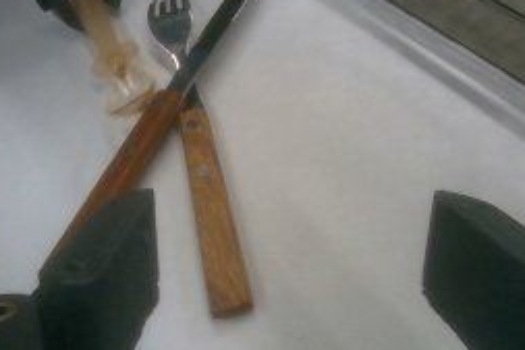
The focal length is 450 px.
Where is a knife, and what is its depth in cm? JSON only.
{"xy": [123, 172], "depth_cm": 19.3}
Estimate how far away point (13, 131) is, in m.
0.234
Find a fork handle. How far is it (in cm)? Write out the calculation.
Pixel: (231, 301)
Edge pixels: (195, 215), (230, 208)
Span in the image = √((230 - 195)² + (215 - 208)²) = 36 px
Physical span ≈ 1.4 cm
Depth = focal length · physical span / span in the image = 450 · 1.4 / 36 = 17.5 cm
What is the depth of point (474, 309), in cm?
8.3
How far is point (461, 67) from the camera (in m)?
0.216
